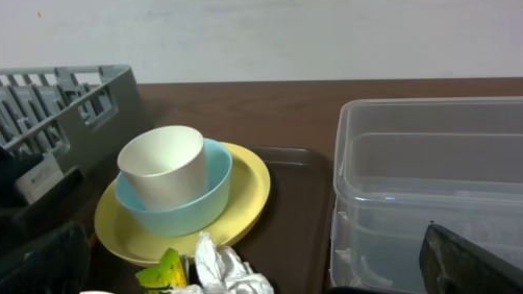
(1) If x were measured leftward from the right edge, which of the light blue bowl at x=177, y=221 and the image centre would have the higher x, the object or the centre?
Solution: The object
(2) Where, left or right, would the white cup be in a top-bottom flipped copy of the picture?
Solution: Left
